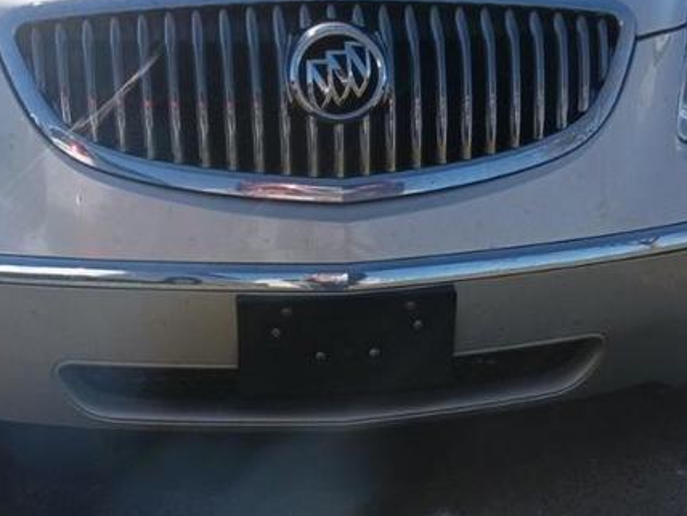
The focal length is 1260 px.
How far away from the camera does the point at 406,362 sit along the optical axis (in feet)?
7.17

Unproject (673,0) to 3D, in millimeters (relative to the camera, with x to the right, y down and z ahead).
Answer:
(627, -488, 2371)

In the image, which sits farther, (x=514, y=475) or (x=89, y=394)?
(x=514, y=475)

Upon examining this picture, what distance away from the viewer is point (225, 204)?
208cm

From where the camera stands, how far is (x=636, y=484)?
2.79m

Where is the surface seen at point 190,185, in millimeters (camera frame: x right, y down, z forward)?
(-253, -120, 2078)

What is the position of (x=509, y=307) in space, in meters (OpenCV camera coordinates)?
(0.29, 0.08, 2.18)

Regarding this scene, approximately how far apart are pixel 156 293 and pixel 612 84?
2.88ft

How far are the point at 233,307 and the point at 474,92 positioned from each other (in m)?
0.56

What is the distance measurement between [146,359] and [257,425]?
0.23 m

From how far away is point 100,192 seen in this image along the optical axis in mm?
2061

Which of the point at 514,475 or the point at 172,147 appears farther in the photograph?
the point at 514,475

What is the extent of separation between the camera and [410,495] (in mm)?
2718

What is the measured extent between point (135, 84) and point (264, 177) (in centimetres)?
27

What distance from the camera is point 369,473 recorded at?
2.81 m

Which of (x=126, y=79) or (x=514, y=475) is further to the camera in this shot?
(x=514, y=475)

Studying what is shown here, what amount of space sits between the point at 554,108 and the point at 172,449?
1172 millimetres

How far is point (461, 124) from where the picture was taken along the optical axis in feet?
7.11

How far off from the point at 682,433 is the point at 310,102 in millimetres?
1421

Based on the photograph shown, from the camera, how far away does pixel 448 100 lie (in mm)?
2159

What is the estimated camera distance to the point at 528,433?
9.55 feet
